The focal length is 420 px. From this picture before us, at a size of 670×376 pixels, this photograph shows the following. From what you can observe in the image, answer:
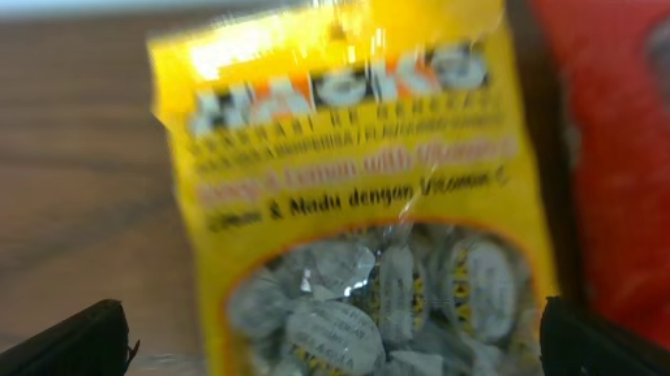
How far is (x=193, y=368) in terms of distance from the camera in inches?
4.96

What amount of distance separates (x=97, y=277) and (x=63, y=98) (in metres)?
0.06

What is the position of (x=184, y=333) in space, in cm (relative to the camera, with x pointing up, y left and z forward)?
(-4.4, 4.6, 12.8)

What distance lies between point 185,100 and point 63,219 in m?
0.06

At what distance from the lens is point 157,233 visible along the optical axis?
0.440 feet

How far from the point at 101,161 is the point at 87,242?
27mm

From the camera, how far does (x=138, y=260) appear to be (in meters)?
0.13

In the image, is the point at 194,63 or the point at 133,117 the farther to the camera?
the point at 133,117

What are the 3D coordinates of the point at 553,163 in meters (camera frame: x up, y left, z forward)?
(0.008, -0.071, 0.137)

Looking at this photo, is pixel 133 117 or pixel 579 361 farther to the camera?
pixel 133 117

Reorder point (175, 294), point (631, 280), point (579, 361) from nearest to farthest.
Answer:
point (579, 361), point (631, 280), point (175, 294)

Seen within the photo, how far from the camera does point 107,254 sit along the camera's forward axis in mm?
133

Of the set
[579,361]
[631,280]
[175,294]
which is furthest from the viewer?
[175,294]

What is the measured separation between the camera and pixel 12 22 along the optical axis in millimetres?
150

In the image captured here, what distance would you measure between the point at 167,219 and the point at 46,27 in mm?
87

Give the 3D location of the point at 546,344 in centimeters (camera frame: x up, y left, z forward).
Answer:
(-3.4, -4.6, 9.3)

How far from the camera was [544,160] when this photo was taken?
0.451 feet

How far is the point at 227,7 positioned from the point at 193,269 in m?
0.09

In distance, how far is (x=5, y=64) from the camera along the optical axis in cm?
14.6

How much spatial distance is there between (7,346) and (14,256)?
27 millimetres

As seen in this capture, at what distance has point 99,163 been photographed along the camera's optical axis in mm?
139

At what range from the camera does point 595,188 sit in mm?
121
